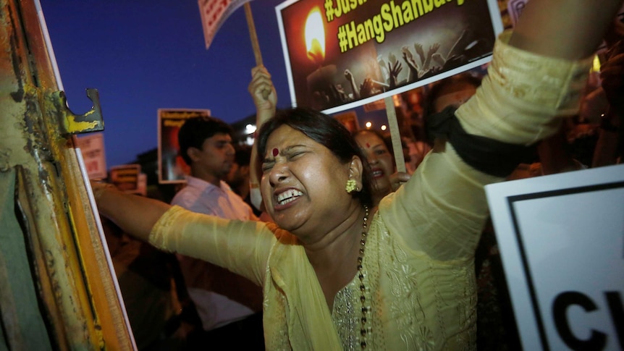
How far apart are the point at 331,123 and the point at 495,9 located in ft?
2.49

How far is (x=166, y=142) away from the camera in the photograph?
4.34 metres

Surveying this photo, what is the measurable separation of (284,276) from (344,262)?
0.99ft

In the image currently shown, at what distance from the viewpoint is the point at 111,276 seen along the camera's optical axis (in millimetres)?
1055

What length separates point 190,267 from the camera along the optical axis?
2838mm

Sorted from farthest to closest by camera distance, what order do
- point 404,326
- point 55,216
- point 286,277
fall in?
point 286,277
point 404,326
point 55,216

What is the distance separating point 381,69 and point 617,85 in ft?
2.88

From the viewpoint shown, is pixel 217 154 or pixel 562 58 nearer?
pixel 562 58

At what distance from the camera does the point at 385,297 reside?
1.17m

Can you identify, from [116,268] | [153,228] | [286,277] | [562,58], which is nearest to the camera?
[562,58]

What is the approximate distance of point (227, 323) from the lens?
276 centimetres

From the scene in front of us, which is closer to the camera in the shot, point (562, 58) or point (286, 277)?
point (562, 58)

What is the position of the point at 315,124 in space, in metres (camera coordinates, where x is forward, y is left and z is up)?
(1.49, -0.02, 0.22)

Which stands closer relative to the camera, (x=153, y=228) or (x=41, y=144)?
(x=41, y=144)

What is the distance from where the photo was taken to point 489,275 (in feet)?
5.15

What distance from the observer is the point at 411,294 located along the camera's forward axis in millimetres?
1133

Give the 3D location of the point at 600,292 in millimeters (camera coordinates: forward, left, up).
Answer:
(624, -515, -209)

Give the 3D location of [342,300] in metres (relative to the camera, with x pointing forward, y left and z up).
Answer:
(1.31, -0.11, -0.47)

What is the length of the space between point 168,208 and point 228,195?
1.40 metres

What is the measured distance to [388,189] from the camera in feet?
6.82

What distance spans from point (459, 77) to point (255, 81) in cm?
120

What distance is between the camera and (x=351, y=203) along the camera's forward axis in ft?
4.80

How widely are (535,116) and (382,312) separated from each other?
2.50ft
